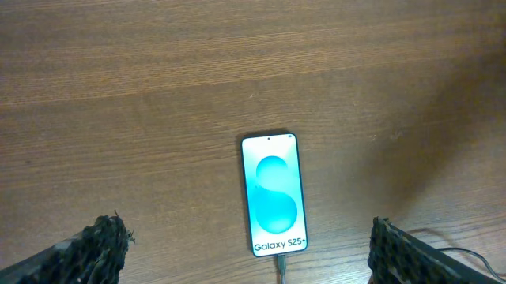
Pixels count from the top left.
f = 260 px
- Please find the distance between the phone at column 271, row 165 and the gripper's fingertips. (in cm) A rough figure will do. Leave out the unit.
= 24
